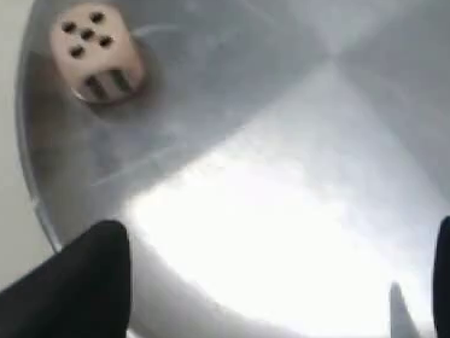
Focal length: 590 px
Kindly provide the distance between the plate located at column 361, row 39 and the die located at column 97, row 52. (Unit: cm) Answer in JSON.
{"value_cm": 10.7}

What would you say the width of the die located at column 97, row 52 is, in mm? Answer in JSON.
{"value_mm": 32}

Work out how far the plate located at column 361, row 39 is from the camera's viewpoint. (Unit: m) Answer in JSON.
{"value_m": 0.247}

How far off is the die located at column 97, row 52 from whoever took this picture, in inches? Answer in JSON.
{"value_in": 9.2}

